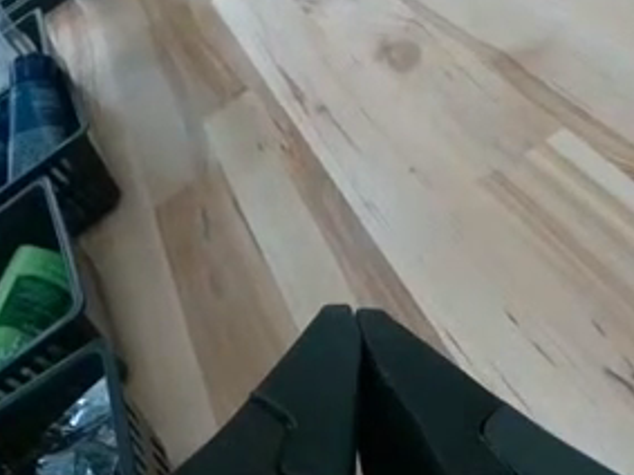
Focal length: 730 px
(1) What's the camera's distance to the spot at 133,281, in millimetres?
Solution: around 354 mm
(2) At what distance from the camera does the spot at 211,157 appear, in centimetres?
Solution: around 39.2 cm
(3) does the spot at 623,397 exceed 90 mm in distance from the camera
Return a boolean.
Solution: true
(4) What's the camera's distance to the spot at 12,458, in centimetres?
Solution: around 25.4 cm
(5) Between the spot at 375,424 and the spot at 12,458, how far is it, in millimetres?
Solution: around 212 mm
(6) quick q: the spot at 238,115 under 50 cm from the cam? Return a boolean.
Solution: true
